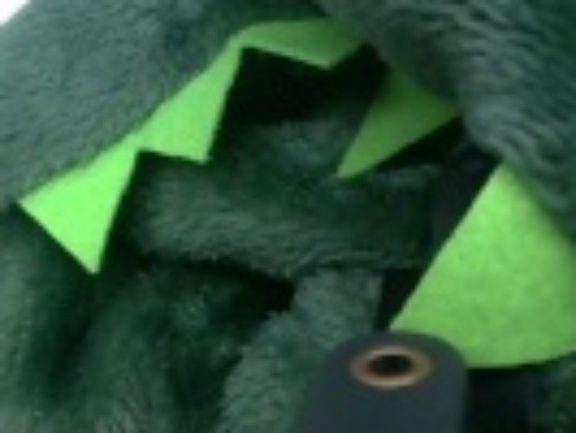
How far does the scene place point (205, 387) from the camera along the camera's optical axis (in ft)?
0.316

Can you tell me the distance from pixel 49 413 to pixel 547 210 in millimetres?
62

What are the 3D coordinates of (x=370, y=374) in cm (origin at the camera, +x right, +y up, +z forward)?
(0.7, -1.2, 7.3)

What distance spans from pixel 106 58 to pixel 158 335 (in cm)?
3.5

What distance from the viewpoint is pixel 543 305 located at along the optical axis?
8.0 cm

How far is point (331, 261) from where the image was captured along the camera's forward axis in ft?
0.315

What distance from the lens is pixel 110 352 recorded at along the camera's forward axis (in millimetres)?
113

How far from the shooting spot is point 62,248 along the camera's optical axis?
11.9cm

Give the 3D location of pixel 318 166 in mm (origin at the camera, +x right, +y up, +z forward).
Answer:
(4, 5, 99)

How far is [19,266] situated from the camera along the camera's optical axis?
0.117 m

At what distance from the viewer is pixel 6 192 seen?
12.1 centimetres

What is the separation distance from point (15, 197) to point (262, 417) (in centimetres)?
4.6

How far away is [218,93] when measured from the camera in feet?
0.385

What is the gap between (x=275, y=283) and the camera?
0.328 ft

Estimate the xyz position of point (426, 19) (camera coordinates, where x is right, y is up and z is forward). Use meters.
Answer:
(0.012, 0.017, 0.080)
